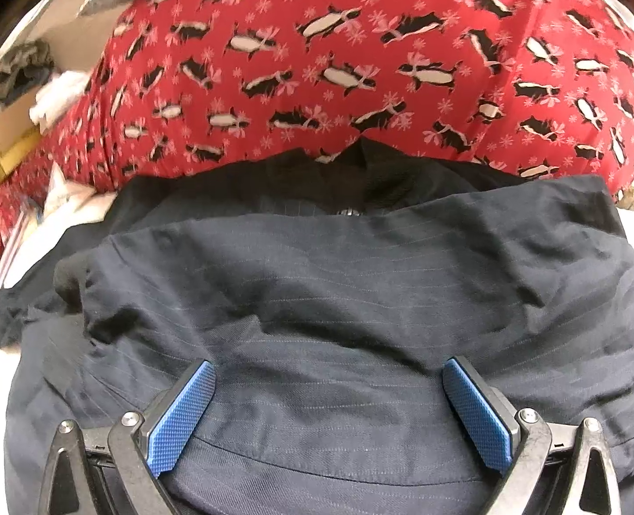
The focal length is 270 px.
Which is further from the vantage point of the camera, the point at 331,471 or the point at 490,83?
the point at 490,83

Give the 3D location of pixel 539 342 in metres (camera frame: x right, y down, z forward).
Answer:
(0.090, 0.032, 0.078)

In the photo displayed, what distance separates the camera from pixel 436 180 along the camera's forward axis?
0.168m

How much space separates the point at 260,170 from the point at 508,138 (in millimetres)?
254

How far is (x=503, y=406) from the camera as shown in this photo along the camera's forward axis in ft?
0.200

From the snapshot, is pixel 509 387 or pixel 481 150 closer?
pixel 509 387

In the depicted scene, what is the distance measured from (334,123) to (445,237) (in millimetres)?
187

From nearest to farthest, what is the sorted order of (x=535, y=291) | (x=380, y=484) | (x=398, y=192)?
(x=380, y=484), (x=535, y=291), (x=398, y=192)

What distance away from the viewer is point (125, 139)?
0.298 metres

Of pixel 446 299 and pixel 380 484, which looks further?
pixel 446 299

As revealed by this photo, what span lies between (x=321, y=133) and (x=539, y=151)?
246 millimetres

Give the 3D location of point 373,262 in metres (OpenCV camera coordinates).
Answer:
(0.026, 0.002, 0.125)

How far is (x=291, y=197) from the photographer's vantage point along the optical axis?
17.8cm

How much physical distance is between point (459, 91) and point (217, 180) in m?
0.239

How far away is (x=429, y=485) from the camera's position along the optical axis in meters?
0.058

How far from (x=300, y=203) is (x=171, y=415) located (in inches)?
5.48

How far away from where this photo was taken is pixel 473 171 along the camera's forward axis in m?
0.174

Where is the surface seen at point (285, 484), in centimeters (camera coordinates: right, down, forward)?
(-1.2, 7.4, 6.5)

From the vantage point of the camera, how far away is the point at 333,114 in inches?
9.73

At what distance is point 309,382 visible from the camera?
0.300 feet

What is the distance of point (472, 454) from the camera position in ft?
0.206

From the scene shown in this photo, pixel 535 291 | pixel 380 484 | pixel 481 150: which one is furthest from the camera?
pixel 481 150

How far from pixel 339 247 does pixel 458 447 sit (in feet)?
0.338
